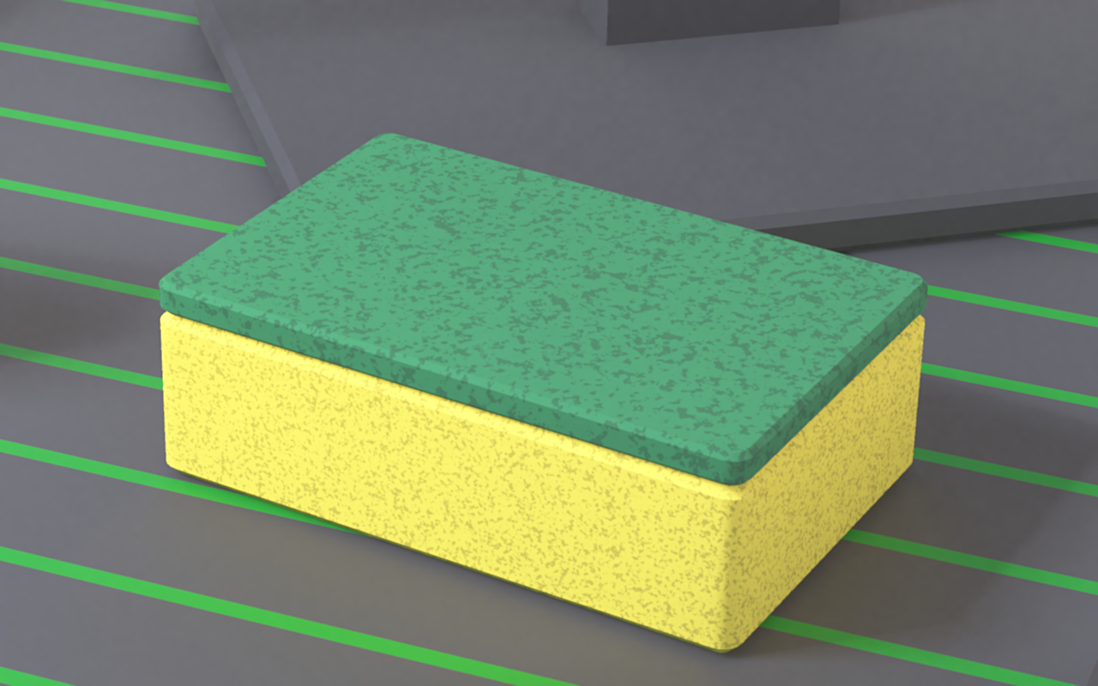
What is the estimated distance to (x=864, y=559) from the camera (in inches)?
21.27

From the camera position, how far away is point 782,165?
2.143ft

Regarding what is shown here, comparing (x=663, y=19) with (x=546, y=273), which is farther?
(x=663, y=19)

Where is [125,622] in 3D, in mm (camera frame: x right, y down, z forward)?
(-69, 46, 518)

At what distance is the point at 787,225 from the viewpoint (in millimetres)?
633

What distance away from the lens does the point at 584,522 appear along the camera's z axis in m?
0.52

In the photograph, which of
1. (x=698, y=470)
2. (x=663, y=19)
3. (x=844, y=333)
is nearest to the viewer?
(x=698, y=470)

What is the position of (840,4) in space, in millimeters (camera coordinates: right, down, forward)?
(67, -78, 730)

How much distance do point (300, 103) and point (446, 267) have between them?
13.7 centimetres

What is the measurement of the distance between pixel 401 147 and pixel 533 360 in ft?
0.28

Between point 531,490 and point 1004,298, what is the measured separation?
0.478 ft

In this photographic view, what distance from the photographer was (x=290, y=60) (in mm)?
695

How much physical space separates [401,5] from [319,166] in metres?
0.09

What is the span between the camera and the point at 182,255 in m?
0.63

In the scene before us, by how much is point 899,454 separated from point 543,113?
0.487 feet

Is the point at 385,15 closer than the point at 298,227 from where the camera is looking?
No

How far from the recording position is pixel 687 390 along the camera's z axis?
0.51 m

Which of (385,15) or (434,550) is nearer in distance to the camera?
(434,550)

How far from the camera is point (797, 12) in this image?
715 mm

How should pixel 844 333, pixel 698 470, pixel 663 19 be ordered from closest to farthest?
pixel 698 470 < pixel 844 333 < pixel 663 19

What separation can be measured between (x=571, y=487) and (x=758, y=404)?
0.03 metres

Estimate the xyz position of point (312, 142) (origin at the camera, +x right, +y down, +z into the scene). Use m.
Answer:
(-0.049, -0.042, 0.658)

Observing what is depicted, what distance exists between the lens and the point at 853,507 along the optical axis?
544mm
